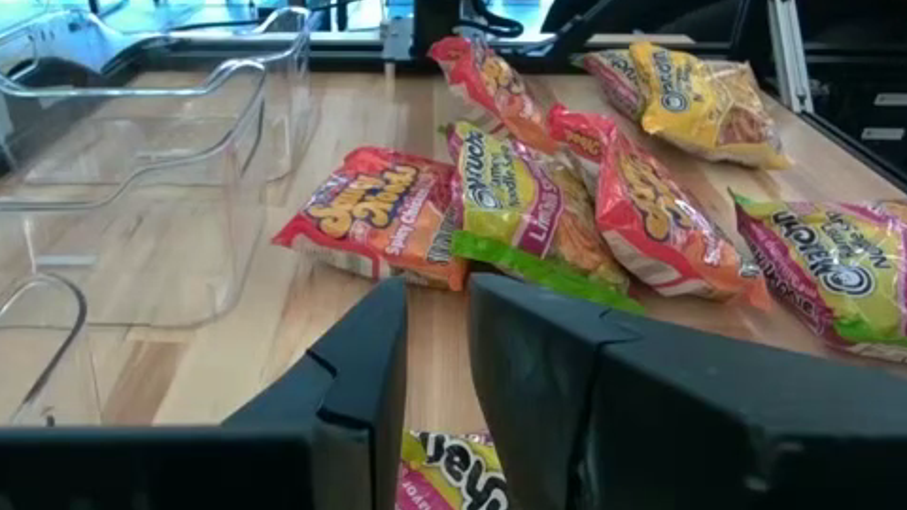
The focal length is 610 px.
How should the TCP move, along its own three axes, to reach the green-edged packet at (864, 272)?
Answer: Right by 25.6cm, then down by 9.7cm, then forward by 20.3cm.
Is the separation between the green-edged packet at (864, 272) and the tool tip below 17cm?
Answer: No.
